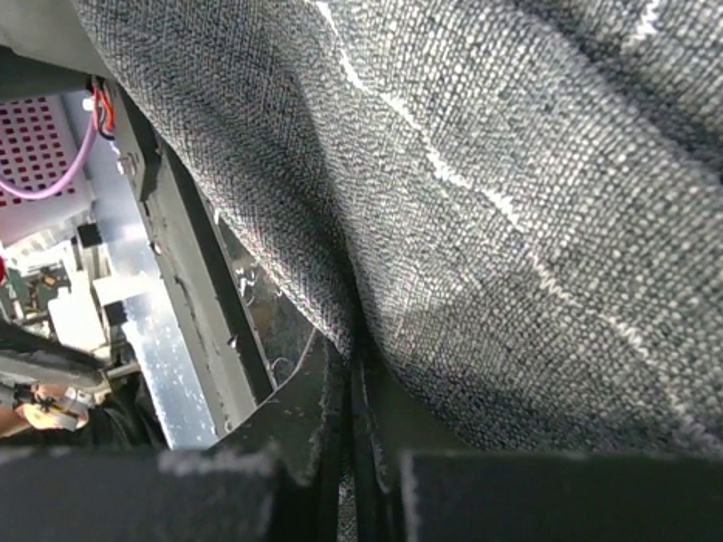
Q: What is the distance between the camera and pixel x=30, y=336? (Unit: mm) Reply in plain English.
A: Pixel x=30, y=336 appears at a camera distance of 122 millimeters.
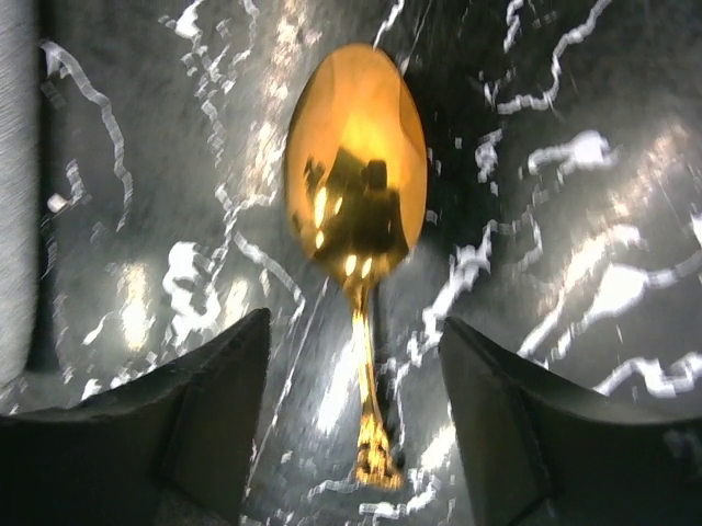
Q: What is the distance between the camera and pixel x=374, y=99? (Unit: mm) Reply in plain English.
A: Pixel x=374, y=99 appears at a camera distance of 118 millimeters.
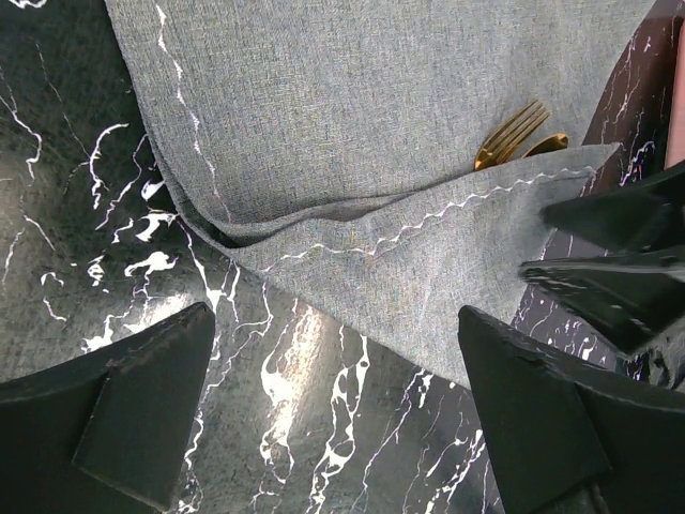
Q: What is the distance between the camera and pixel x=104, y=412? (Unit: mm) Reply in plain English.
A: Pixel x=104, y=412 appears at a camera distance of 78 millimeters.
